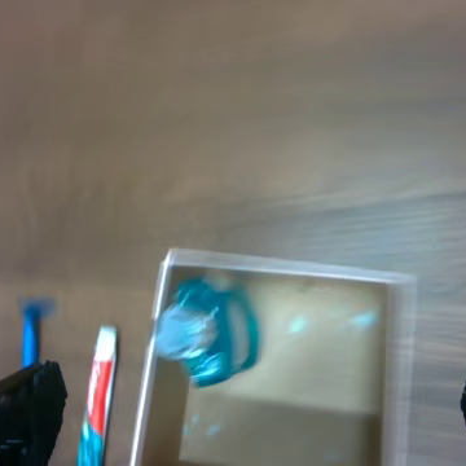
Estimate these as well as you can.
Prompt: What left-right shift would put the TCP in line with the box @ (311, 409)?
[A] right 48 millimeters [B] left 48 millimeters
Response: A

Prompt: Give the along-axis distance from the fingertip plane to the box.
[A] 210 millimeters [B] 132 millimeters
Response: A

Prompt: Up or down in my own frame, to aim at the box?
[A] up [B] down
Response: B

